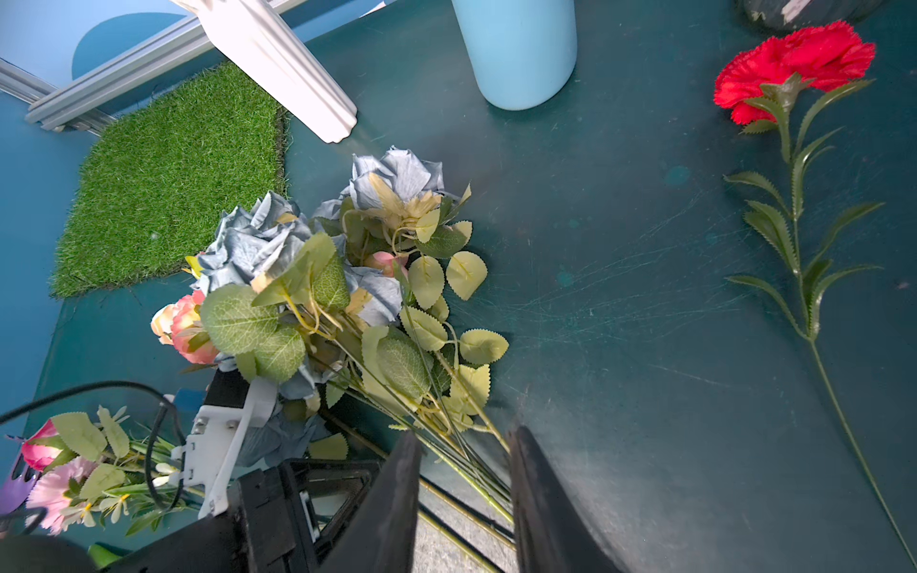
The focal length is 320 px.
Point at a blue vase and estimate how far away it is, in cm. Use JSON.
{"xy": [520, 34], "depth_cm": 24.8}
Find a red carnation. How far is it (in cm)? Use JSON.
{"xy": [826, 52], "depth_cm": 20.0}
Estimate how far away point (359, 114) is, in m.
0.41
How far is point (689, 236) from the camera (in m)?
0.25
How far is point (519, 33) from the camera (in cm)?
24.7
